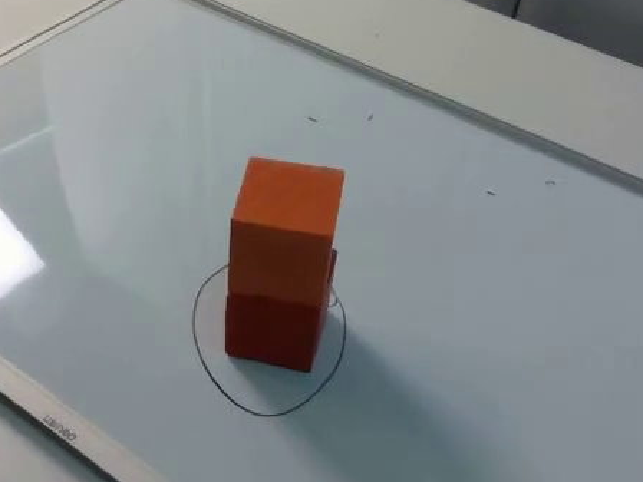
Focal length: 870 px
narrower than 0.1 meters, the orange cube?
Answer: yes
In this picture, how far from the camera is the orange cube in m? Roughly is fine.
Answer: It's roughly 0.41 meters from the lens.
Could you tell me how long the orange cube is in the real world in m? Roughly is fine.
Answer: About 0.07 meters, I think.
